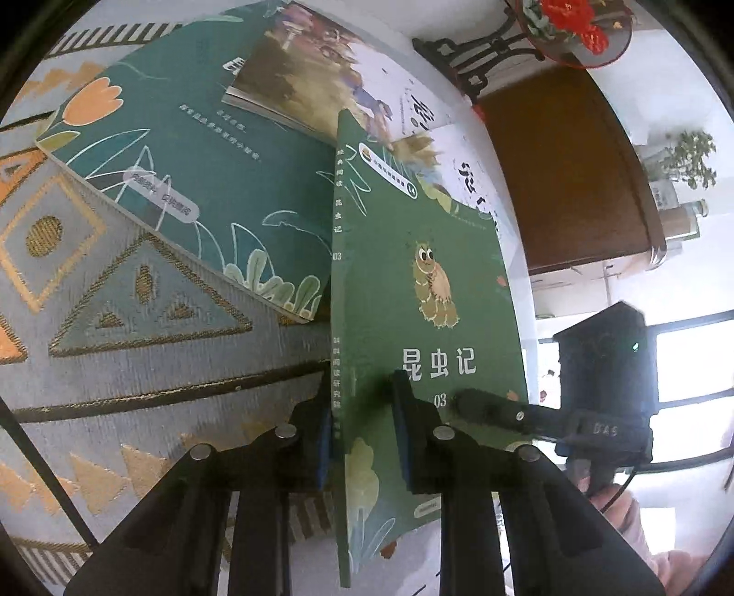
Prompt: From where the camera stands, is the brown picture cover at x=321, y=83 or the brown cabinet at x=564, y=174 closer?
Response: I'd say the brown picture cover.

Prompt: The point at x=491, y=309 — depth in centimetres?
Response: I'd say 19.6 cm.

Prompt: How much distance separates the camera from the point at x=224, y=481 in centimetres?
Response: That's 6.2 cm.

